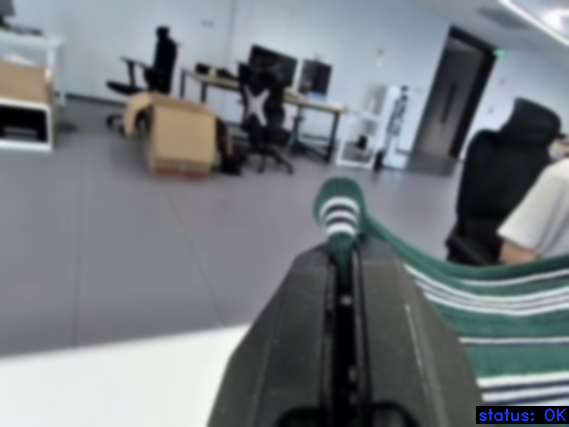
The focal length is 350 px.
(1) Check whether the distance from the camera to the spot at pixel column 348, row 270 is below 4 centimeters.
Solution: nope
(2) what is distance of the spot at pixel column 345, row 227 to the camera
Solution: Looks like 8.9 centimeters.
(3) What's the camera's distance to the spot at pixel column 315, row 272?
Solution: About 7.5 centimeters from the camera.
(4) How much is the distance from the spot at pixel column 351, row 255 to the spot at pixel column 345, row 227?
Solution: About 1.0 centimeters.
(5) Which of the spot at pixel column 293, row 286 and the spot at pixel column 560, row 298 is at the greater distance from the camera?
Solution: Farther: the spot at pixel column 560, row 298
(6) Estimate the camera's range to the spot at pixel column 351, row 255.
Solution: 8.2 centimeters or so.
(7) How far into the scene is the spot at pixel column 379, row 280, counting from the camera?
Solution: Roughly 6.9 centimeters.
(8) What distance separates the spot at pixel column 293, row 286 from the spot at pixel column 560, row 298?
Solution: approx 10.3 centimeters
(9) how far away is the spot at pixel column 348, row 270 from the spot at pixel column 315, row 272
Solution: I'd say 0.9 centimeters.
